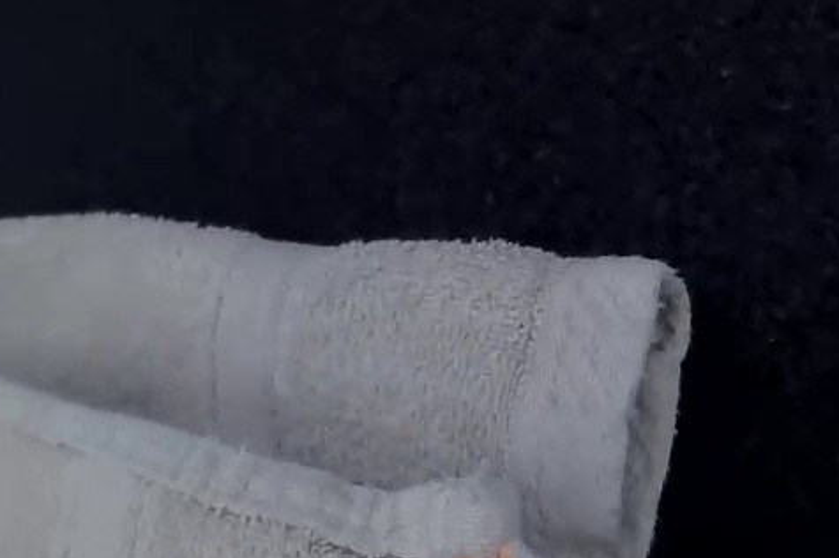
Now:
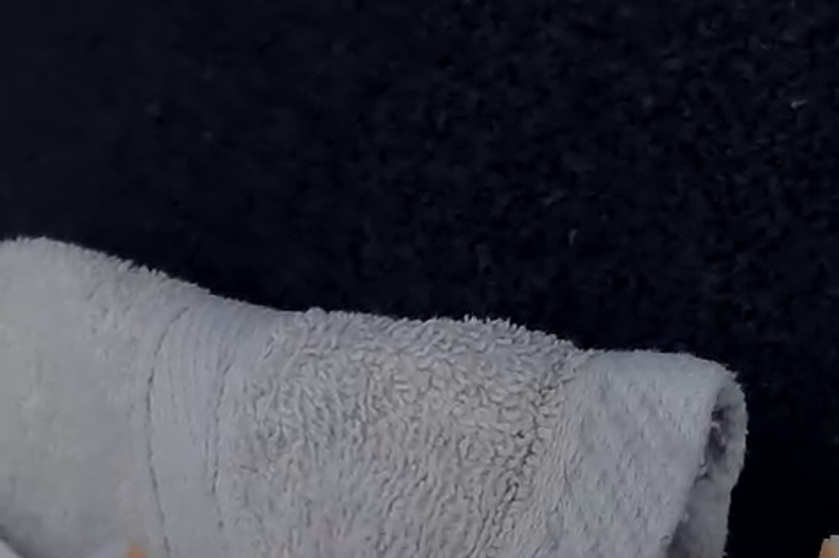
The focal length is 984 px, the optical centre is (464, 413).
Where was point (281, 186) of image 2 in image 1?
[329, 156]
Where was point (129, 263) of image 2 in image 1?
[197, 224]
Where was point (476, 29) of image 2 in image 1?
[481, 29]
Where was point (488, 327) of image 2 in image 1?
[490, 248]
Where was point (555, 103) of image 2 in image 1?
[543, 83]
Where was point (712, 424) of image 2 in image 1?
[659, 305]
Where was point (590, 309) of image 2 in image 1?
[572, 235]
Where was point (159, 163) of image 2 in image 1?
[226, 144]
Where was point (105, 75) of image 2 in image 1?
[176, 75]
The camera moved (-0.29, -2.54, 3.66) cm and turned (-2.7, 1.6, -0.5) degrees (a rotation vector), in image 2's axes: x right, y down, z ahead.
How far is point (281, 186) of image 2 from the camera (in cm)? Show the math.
Match in image 1: (329, 156)
Lens distortion: too large to triangulate
Estimated depth ≈ 15.9 cm
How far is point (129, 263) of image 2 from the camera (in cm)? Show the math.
Match in image 1: (197, 224)
Lens distortion: too large to triangulate
Estimated depth ≈ 16.7 cm
